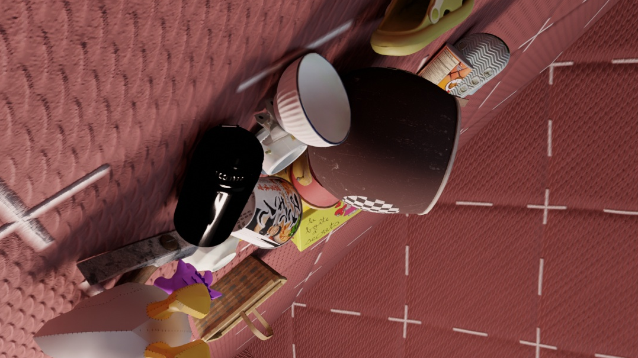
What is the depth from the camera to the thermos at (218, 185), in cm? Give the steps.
Edges: (243, 128), (189, 243)
Actual span across the line of sight ~ 16.5 cm
Span in the image = sqrt((243 - 189)**2 + (243 - 128)**2) = 127 px
Focal length ~ 540 px
Distance = focal length * actual span / span in the image = 540 * 16.5 / 127 = 70.2 cm
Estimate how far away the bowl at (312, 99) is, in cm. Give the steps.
Edges: (312, 52), (312, 146)
Actual span across the line of sight ~ 11.9 cm
Span in the image = 146 - 52 = 94 px
Distance = focal length * actual span / span in the image = 540 * 11.9 / 94 = 68.4 cm
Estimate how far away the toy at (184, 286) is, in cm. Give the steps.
Edges: (146, 312), (221, 293)
Actual span across the line of sight ~ 12.3 cm
Span in the image = sqrt((221 - 146)**2 + (312 - 293)**2) = 77 px
Distance = focal length * actual span / span in the image = 540 * 12.3 / 77 = 86.3 cm
